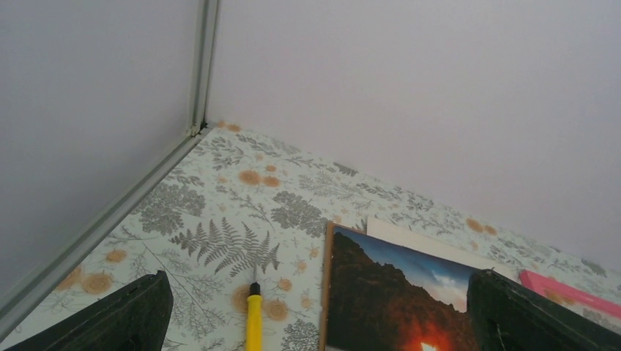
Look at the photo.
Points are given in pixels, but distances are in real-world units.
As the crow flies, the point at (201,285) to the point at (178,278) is 3 cm.
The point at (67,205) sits 39 cm from the camera.
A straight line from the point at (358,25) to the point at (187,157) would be 38 cm long.
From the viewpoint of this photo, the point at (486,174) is 65 cm away.
